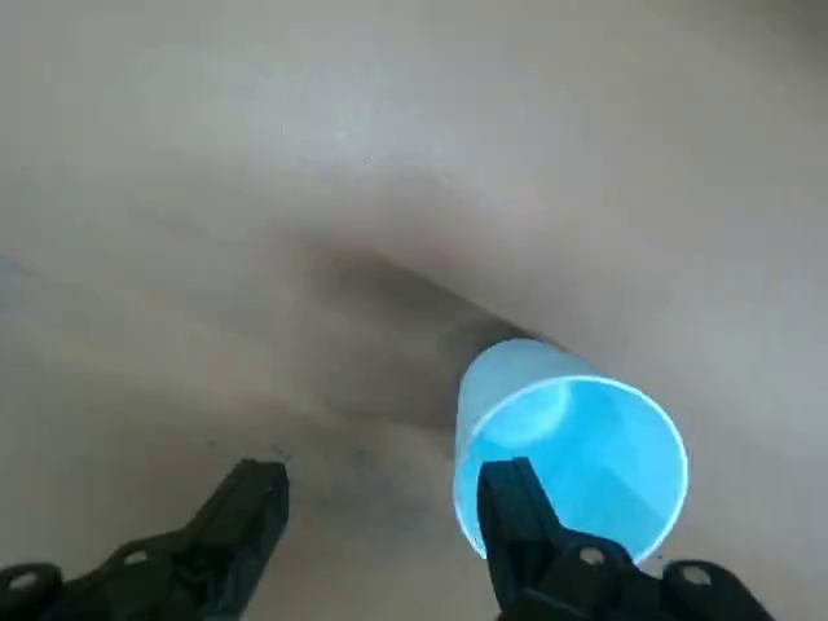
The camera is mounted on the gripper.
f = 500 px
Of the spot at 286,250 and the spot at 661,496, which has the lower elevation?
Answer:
spot at 286,250
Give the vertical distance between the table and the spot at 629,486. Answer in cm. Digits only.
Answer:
6.2
